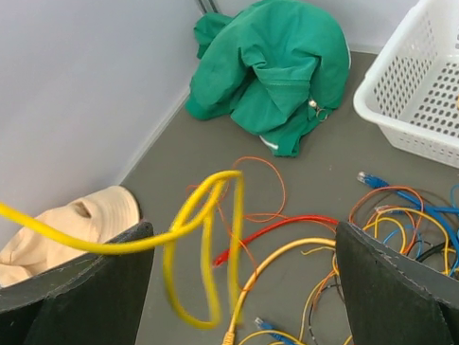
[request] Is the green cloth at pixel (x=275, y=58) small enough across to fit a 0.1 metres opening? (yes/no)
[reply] No.
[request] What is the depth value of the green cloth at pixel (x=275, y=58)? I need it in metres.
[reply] 0.54
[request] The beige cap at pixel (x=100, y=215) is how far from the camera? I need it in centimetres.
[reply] 60
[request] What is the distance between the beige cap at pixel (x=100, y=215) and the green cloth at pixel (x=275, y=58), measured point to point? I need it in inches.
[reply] 15
